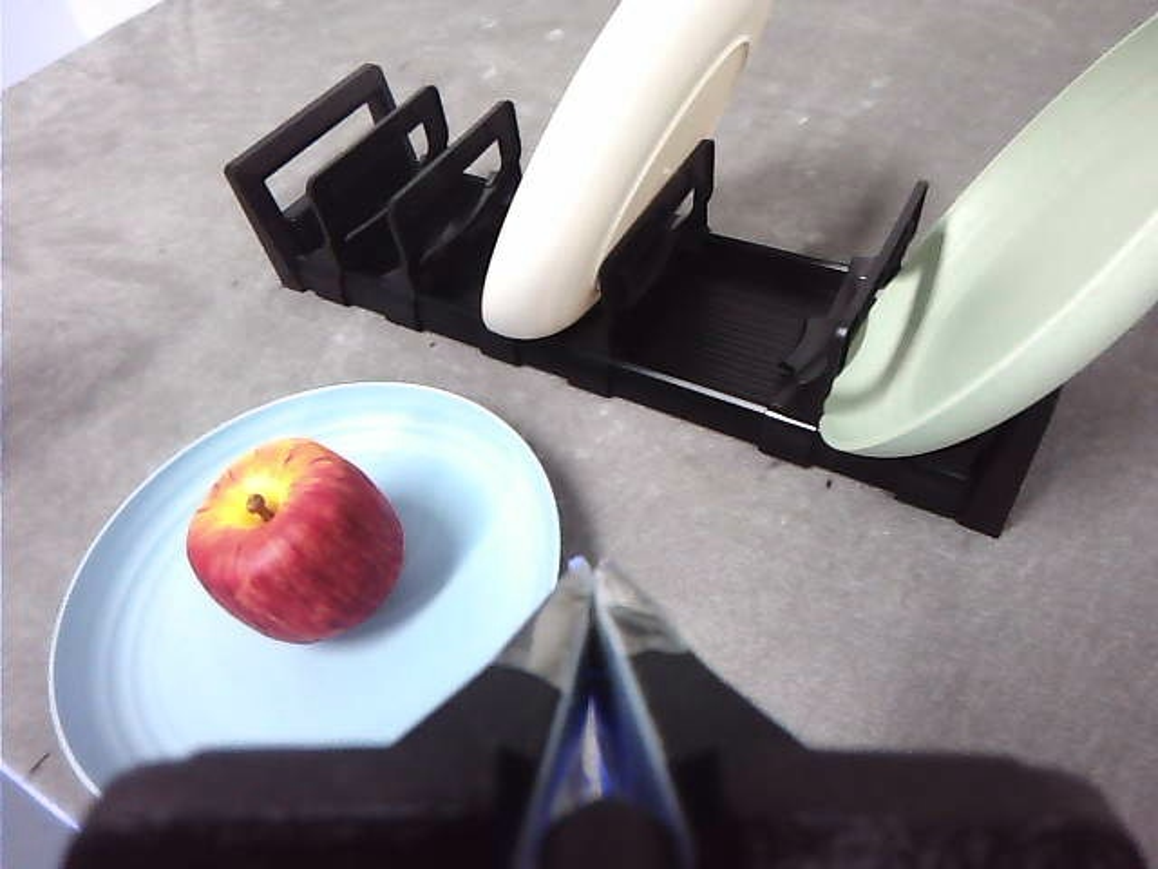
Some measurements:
how wide would u say the apple is
Answer in inches. Roughly is fine.
Answer: 3
Which is closer: the apple, the plate?
Answer: apple
